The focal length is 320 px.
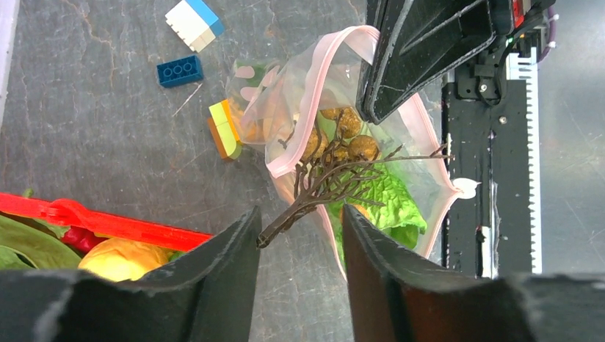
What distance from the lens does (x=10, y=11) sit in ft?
1.770

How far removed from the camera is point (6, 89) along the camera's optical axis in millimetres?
525

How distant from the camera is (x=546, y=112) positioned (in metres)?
0.453

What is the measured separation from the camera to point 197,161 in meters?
0.486

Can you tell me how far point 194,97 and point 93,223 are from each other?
305 millimetres

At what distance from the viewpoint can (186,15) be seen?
0.479 m

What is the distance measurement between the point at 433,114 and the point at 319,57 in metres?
0.362

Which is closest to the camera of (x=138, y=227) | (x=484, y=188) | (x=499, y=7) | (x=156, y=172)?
(x=499, y=7)

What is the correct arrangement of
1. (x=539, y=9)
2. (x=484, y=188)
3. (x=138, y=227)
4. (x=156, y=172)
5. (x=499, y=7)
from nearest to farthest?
(x=499, y=7), (x=138, y=227), (x=539, y=9), (x=484, y=188), (x=156, y=172)

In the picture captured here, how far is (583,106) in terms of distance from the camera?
44.9cm

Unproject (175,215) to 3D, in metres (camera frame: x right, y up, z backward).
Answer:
(-0.192, -0.067, -0.480)

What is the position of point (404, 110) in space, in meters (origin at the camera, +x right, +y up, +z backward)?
(0.064, 0.038, -0.199)

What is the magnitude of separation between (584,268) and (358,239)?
1.655 feet

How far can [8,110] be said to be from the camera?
1.708 feet

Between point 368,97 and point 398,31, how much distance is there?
0.034m

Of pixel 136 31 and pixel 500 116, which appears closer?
pixel 500 116

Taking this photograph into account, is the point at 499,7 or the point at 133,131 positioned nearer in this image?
the point at 499,7

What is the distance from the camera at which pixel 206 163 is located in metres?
0.485

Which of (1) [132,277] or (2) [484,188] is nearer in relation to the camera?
(1) [132,277]

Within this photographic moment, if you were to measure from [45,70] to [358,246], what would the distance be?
64.4 cm

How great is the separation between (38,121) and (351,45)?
0.578m

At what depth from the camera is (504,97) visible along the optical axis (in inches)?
17.94

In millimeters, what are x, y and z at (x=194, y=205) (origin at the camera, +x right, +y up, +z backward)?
(-162, -51, -479)
